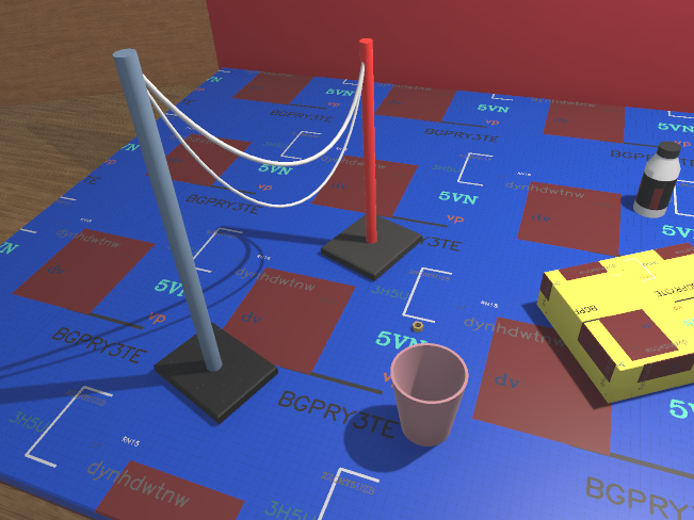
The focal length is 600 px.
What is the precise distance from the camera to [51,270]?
0.929 m

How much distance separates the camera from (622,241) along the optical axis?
0.917 meters

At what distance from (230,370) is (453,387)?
0.271 meters

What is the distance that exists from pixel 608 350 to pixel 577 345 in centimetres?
5.8

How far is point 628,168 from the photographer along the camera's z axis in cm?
106.8

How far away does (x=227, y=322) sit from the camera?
82.3cm

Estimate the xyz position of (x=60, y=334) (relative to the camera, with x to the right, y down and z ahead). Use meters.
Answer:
(-0.397, 0.103, 0.821)

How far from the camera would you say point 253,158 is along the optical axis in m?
0.652

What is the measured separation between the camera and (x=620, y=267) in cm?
78.4

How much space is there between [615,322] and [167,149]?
34.99 inches

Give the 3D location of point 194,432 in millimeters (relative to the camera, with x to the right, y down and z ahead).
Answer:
(-176, 199, 690)

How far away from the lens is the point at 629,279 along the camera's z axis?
2.516 ft

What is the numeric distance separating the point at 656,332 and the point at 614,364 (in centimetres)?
7.4

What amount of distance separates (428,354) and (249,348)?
23.7cm

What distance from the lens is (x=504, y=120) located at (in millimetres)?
1226

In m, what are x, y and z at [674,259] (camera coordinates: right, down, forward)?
(0.424, -0.001, 0.792)

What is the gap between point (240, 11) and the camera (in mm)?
1407
